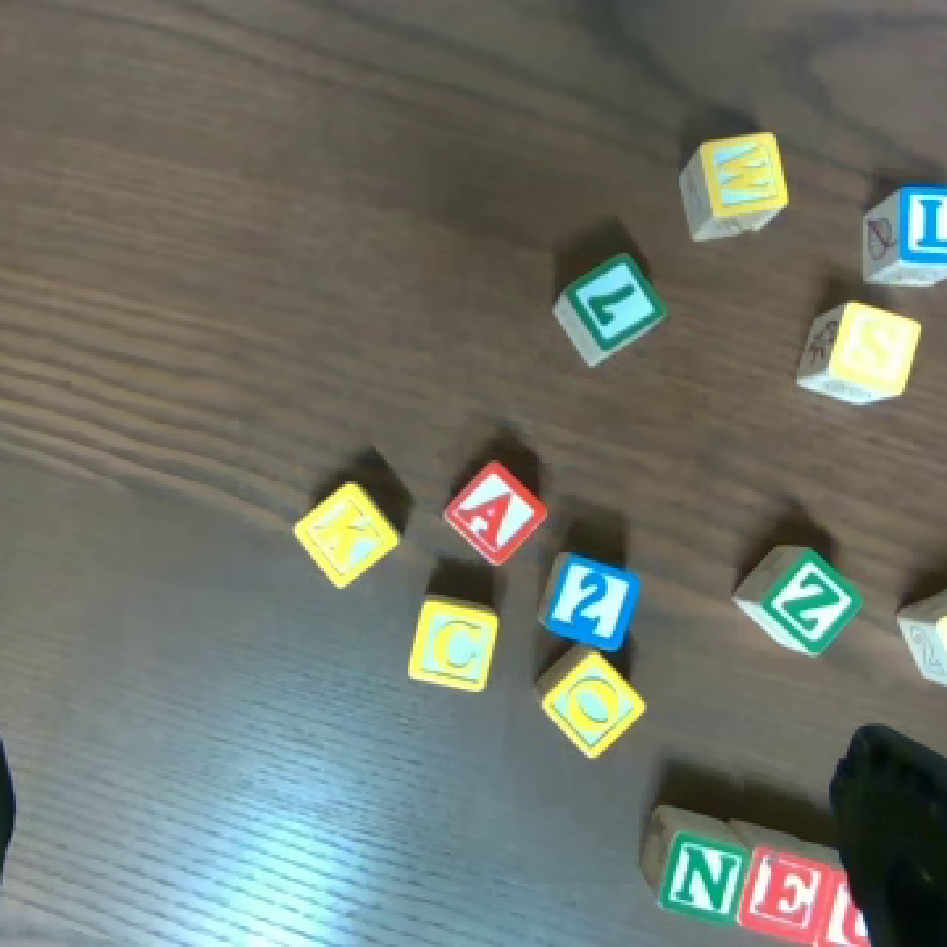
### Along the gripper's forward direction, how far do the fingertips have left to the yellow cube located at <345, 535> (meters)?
About 0.212 m

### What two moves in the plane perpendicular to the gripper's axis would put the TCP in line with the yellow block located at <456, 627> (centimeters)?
Right by 1.6 cm, then down by 12.2 cm

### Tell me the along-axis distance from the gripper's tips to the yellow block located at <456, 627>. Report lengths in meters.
About 0.195 m

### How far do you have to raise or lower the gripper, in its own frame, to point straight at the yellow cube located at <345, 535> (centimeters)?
Down by 9.2 cm

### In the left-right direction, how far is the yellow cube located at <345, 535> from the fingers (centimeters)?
Left by 2.6 cm

